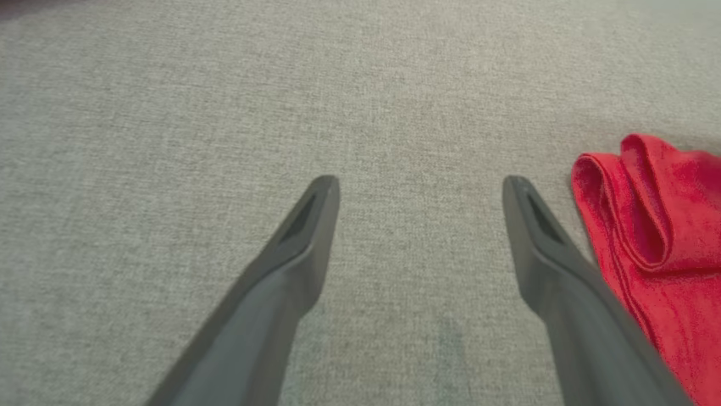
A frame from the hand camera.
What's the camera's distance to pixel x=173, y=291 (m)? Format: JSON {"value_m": 0.142}
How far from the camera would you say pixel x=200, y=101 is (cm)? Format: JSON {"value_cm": 18.6}
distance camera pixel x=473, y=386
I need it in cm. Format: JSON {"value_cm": 13.5}
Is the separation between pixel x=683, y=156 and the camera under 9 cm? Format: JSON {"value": false}
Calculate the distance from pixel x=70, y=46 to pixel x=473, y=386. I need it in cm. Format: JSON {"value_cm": 22.8}
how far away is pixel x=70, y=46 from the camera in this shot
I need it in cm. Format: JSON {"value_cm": 20.1}
